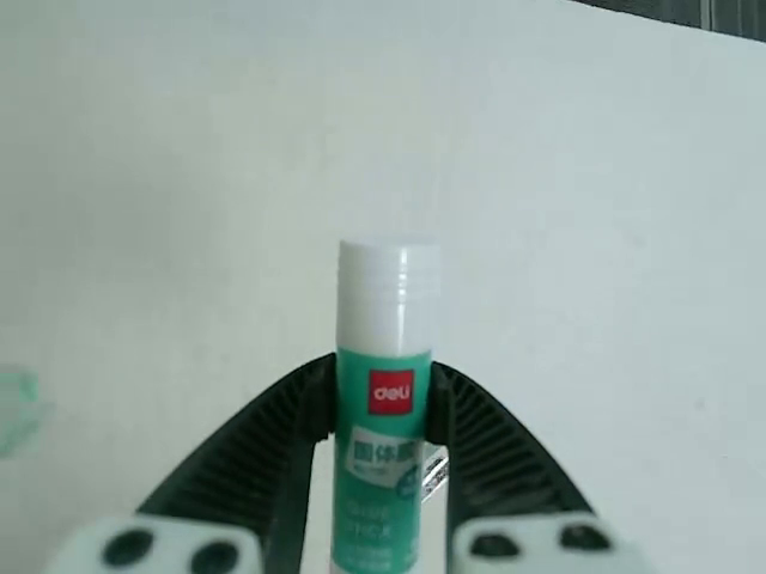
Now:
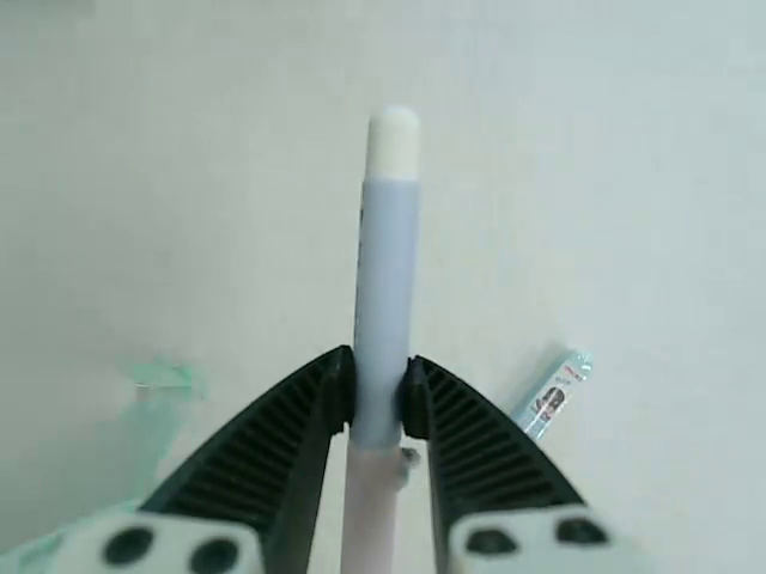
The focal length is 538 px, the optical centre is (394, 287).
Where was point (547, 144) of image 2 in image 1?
[469, 183]
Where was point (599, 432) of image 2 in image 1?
hidden
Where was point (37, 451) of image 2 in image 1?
out of view
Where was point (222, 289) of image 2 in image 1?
[62, 293]
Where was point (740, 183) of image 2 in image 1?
[655, 258]
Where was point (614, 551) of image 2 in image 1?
on the gripper
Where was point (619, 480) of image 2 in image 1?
hidden
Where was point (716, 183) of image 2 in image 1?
[632, 254]
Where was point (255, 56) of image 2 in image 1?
[148, 19]
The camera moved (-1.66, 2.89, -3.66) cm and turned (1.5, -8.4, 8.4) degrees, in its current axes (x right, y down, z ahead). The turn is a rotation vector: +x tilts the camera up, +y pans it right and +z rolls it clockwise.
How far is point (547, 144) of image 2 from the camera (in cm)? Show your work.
Match in image 1: (469, 183)
Lens distortion: small
Corrected for the turn = (469, 183) rotated by (-1.5, 8.4, -8.4) degrees = (535, 179)
Shift in y = 179 - 144 = 35 px
Pixels from centre = 179 - 287 = -108 px
Depth = (focal length * move down - pixels from centre * move ahead) / shift = (538 * 2.89 - (-108) * (-3.66)) / 35 = (1554.82 - 395.28) / 35 = 1159.54 / 35 = 33.1 cm
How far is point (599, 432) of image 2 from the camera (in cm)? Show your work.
Match in image 1: hidden, so can't triangulate
Depth: about 31.0 cm
